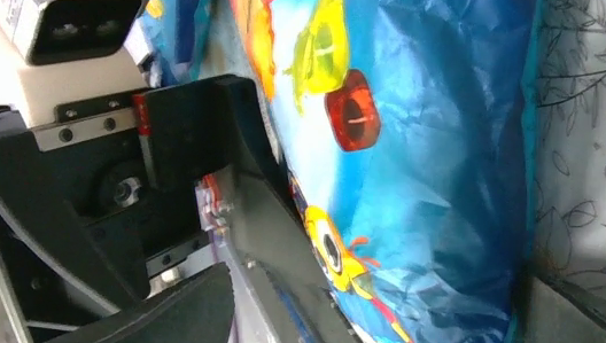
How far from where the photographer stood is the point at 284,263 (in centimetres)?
27.6

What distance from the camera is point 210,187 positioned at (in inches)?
12.17

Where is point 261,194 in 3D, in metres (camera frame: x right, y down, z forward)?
(-0.021, 0.013, 0.269)

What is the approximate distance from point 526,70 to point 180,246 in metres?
0.219

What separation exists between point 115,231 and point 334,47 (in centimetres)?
15.8

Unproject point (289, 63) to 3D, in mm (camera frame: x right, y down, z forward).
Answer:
(-3, -33, 157)

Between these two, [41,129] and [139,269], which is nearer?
[41,129]

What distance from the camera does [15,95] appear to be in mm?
226

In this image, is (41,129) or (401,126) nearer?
(401,126)

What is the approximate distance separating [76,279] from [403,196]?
13.3 centimetres

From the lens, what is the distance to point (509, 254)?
12.2cm

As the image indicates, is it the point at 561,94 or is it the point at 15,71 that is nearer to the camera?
the point at 561,94

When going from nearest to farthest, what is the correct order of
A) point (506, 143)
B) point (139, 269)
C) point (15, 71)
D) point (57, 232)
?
point (506, 143), point (57, 232), point (15, 71), point (139, 269)

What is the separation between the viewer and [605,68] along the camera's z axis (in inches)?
4.24

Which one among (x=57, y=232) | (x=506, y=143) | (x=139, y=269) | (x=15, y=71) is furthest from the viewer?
(x=139, y=269)

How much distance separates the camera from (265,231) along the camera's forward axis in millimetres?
278

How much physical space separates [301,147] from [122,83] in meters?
0.129

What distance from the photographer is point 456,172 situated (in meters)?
0.114

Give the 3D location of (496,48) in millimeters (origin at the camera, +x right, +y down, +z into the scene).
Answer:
(42, -27, 106)

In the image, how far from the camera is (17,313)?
212mm

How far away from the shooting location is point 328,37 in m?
0.137

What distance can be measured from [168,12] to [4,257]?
203mm
